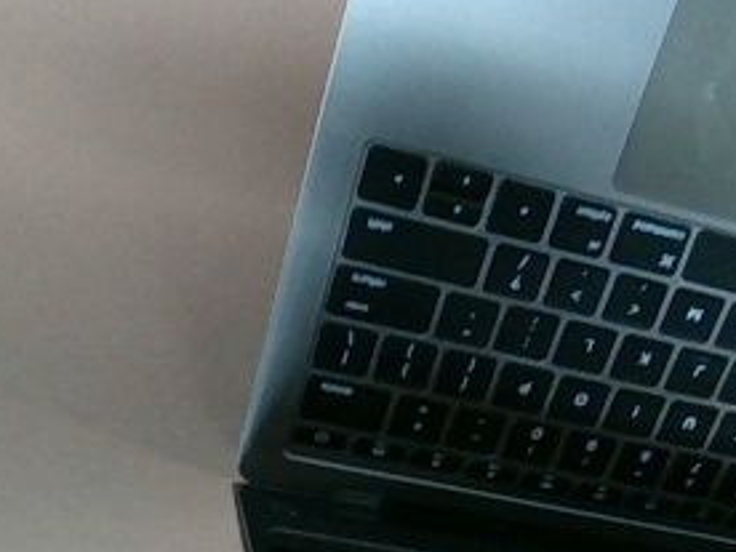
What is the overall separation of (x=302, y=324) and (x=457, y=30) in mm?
96

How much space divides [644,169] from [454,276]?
62 mm

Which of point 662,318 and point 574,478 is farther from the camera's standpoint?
point 574,478

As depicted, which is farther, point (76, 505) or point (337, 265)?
point (76, 505)

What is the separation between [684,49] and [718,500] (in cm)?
15.3

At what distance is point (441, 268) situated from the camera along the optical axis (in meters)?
0.301

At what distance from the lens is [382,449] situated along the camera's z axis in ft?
1.067

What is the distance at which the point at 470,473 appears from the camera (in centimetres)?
33.0

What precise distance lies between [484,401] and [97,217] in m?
0.128

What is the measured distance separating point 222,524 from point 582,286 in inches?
5.58

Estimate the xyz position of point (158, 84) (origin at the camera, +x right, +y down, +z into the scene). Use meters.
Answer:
(-0.056, -0.051, 0.284)

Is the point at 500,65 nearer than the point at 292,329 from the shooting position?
Yes

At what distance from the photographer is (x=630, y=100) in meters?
0.284

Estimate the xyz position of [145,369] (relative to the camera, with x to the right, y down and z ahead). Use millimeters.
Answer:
(-68, 29, 318)

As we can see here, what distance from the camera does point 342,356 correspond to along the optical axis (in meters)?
0.312

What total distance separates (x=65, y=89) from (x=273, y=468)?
0.130 meters

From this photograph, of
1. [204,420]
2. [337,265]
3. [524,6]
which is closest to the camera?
[524,6]

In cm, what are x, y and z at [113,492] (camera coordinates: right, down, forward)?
(-8.2, 7.0, 33.5)

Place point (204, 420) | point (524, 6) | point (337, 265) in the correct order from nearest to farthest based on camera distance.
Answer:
point (524, 6) < point (337, 265) < point (204, 420)

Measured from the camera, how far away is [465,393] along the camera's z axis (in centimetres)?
31.8

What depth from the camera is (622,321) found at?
31.0 centimetres

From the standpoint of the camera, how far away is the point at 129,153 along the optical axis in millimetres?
292

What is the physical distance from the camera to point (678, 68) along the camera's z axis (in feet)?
0.921
